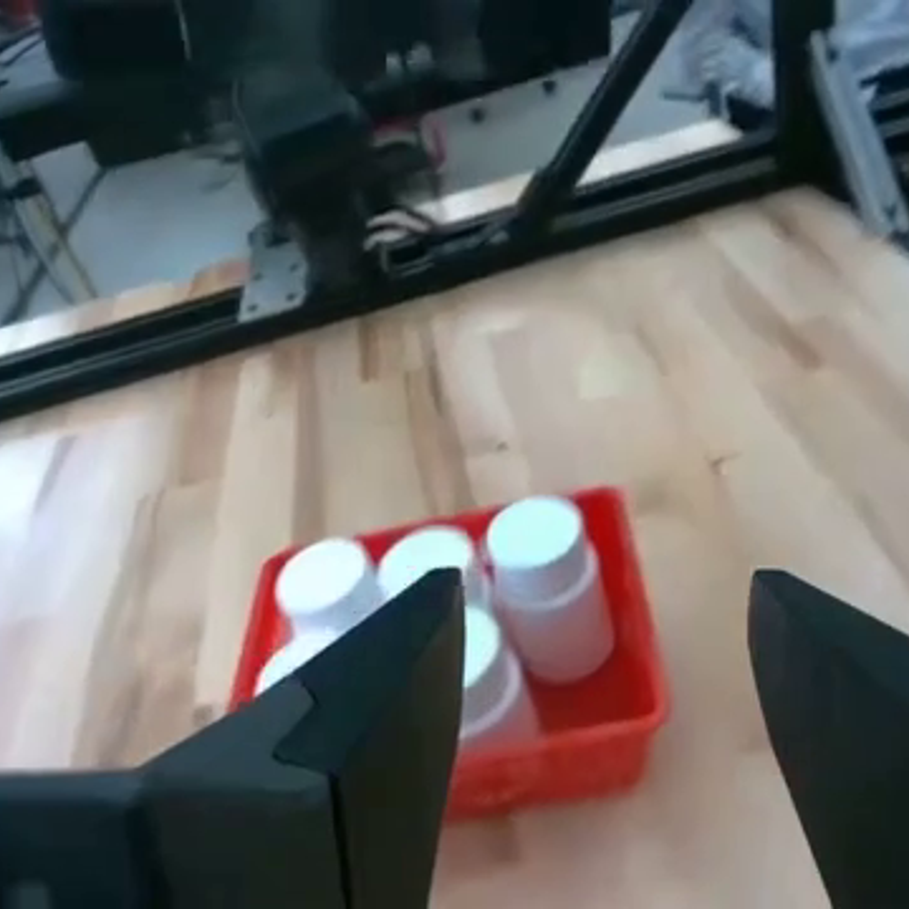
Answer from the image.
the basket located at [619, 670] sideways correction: right by 2.5 centimeters
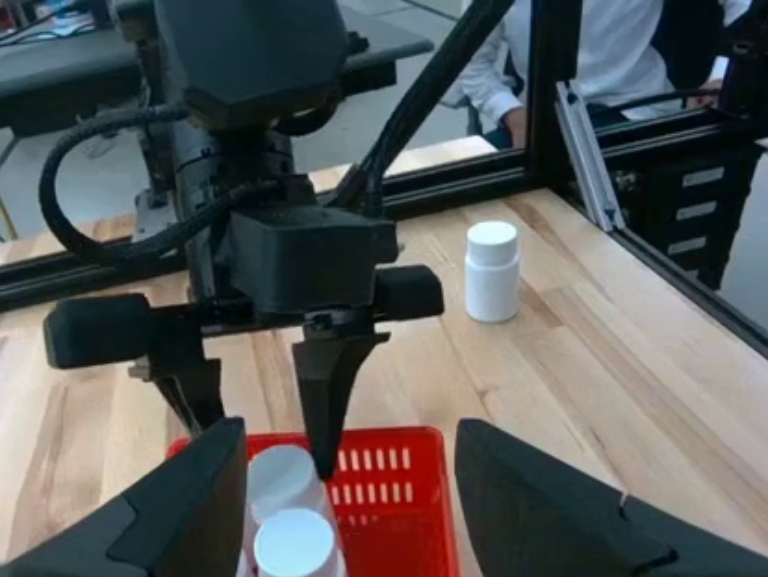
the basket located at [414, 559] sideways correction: right by 5.8 centimeters
